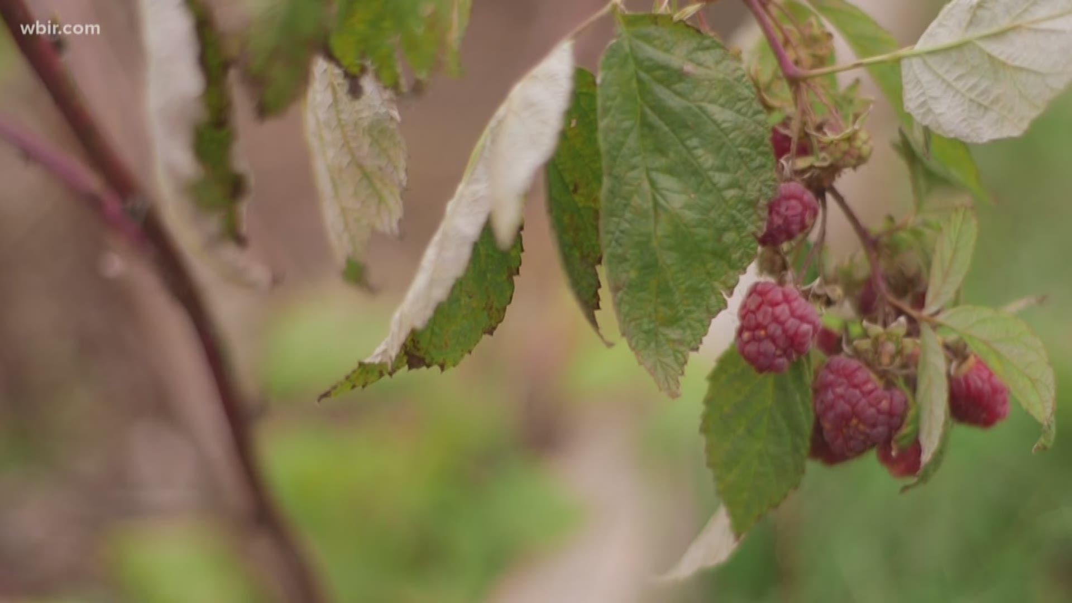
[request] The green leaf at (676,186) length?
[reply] 2.4 inches
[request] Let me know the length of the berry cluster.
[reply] 2.6 inches
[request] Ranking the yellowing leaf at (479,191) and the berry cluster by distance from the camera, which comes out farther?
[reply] the berry cluster
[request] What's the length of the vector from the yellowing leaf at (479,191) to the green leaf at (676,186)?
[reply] 1.3 inches
